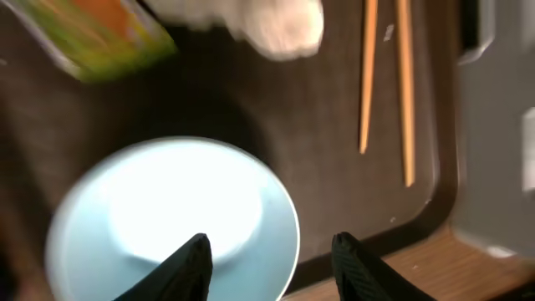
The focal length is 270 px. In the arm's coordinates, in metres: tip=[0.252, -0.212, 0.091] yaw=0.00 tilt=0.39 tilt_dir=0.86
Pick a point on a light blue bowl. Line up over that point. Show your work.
Light blue bowl: at (167, 208)
Spot straight below the gripper: (233, 181)
Gap right in the image ~ -0.042 m
Gap up in the image ~ -0.018 m
Image right, in the arm's axes = (cos(yaw), sin(yaw)) = (cos(0.00), sin(0.00)) = (1.000, 0.000)
Image up, in the arm's axes = (-sin(yaw), cos(yaw)) = (0.000, 1.000)
Move = gap right * image right + gap up * image up = -0.042 * (1.000, 0.000) + (-0.018) * (0.000, 1.000) = (-0.042, -0.018) m
Target = tip + move = (0.252, -0.212) + (-0.042, -0.018) = (0.210, -0.230) m
Length of the move = sqrt((-0.042)**2 + (-0.018)**2) = 0.046 m
Lined up before moving (within 0.02 m)? 0.046 >= 0.02, so no
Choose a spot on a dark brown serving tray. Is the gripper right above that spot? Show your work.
Dark brown serving tray: at (325, 125)
Spot straight below the gripper: (233, 181)
Gap right in the image ~ 0.068 m
Gap up in the image ~ 0.036 m
Image right, in the arm's axes = (cos(yaw), sin(yaw)) = (cos(0.00), sin(0.00)) = (1.000, 0.000)
Image up, in the arm's axes = (-sin(yaw), cos(yaw)) = (0.000, 1.000)
Move = gap right * image right + gap up * image up = 0.068 * (1.000, 0.000) + 0.036 * (0.000, 1.000) = (0.068, 0.036) m
Target = tip + move = (0.252, -0.212) + (0.068, 0.036) = (0.320, -0.176) m
Length of the move = sqrt(0.068**2 + 0.036**2) = 0.077 m
Lined up (within 0.02 m)? 0.077 >= 0.02, so no
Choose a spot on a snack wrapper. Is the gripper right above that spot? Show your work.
Snack wrapper: at (95, 33)
Spot straight below the gripper: (233, 181)
Gap right in the image ~ -0.073 m
Gap up in the image ~ 0.086 m
Image right, in the arm's axes = (cos(yaw), sin(yaw)) = (cos(0.00), sin(0.00)) = (1.000, 0.000)
Image up, in the arm's axes = (-sin(yaw), cos(yaw)) = (0.000, 1.000)
Move = gap right * image right + gap up * image up = -0.073 * (1.000, 0.000) + 0.086 * (0.000, 1.000) = (-0.073, 0.086) m
Target = tip + move = (0.252, -0.212) + (-0.073, 0.086) = (0.179, -0.126) m
Length of the move = sqrt((-0.073)**2 + 0.086**2) = 0.113 m
Lined up (within 0.02 m)? 0.113 >= 0.02, so no
